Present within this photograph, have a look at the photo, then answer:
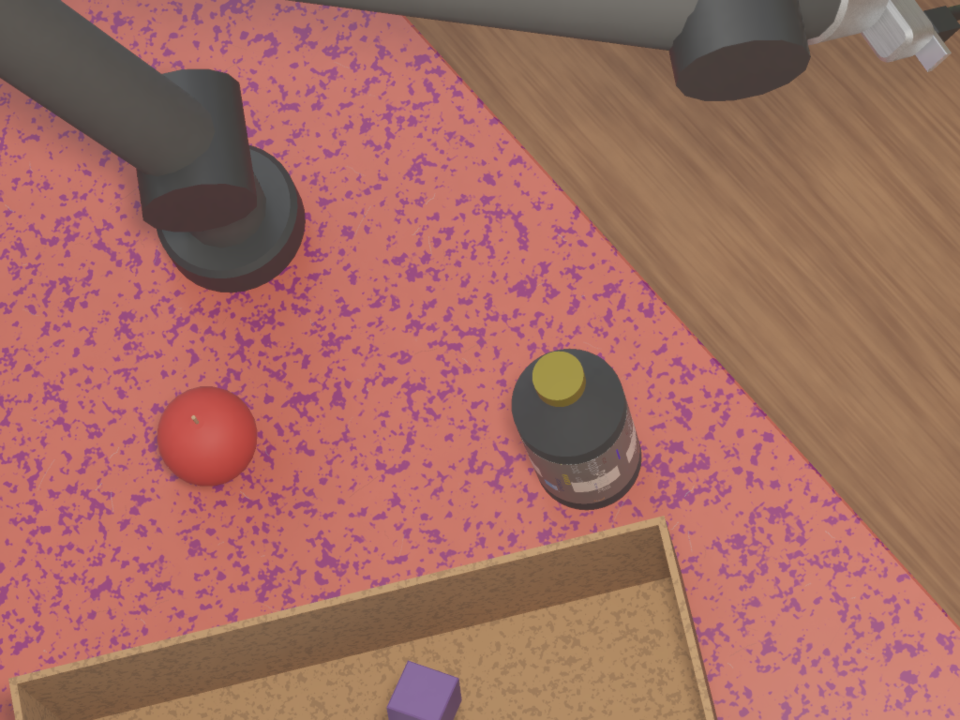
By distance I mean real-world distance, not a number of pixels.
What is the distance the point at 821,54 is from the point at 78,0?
867 mm

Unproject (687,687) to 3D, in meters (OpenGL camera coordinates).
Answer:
(0.127, -0.200, -1.961)

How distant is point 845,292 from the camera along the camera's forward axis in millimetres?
2750

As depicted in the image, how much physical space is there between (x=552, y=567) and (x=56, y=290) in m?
0.414

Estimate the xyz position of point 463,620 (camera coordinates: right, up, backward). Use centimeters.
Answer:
(-1.0, -16.0, -197.6)

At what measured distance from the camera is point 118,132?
187.5cm

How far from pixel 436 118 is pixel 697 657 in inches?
17.71

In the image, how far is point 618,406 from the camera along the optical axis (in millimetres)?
1903

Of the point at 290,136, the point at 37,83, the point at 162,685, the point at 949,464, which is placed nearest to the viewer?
the point at 37,83

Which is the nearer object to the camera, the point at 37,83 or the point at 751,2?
the point at 751,2

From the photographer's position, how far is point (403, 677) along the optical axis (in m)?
1.877

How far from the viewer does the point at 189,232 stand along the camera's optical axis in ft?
6.788

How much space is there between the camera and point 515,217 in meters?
2.080

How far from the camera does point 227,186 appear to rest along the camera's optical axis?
194.4 centimetres

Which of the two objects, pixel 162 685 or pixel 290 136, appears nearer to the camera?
pixel 162 685

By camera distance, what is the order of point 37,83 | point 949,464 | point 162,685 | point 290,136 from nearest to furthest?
point 37,83
point 162,685
point 290,136
point 949,464

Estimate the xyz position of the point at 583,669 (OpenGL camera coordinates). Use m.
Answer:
(0.064, -0.191, -1.974)

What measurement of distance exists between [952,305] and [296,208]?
84.6 centimetres

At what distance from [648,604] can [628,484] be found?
7.6 centimetres

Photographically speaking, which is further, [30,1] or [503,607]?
[503,607]

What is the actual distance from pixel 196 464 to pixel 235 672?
0.133m

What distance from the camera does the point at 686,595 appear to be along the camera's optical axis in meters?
1.965

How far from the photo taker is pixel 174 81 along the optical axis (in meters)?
1.960
